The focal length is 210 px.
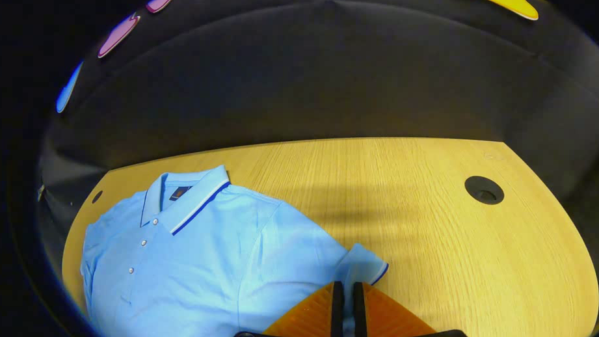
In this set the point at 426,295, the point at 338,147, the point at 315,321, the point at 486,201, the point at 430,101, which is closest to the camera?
the point at 315,321

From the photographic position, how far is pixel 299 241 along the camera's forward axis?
174mm

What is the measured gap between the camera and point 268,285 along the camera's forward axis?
0.142 m

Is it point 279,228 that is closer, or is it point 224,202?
point 279,228

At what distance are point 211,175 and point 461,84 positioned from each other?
1.242ft

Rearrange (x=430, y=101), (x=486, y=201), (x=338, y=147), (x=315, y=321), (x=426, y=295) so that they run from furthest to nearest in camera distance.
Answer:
(x=338, y=147), (x=430, y=101), (x=486, y=201), (x=426, y=295), (x=315, y=321)

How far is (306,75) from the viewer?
234mm

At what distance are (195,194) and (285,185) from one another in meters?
0.132

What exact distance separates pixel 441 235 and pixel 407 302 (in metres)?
0.081

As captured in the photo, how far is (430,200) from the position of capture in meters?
0.187

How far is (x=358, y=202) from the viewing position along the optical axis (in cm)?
20.8

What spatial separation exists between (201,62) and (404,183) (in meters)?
0.312

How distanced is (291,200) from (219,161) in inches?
6.98

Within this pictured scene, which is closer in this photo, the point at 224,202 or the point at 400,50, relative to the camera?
the point at 400,50

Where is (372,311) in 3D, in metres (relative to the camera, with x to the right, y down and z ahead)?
(0.033, 0.082, 0.076)

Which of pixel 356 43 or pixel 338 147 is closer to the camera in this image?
pixel 356 43

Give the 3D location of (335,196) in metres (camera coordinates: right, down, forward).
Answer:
(0.039, 0.034, 0.220)

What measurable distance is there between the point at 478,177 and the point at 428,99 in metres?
0.136

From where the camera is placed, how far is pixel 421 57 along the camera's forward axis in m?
0.182

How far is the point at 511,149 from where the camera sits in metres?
0.238

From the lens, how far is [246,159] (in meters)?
0.321

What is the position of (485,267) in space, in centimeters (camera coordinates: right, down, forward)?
(15.9, 9.6, 10.7)

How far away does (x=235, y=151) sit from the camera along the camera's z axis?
1.155 feet
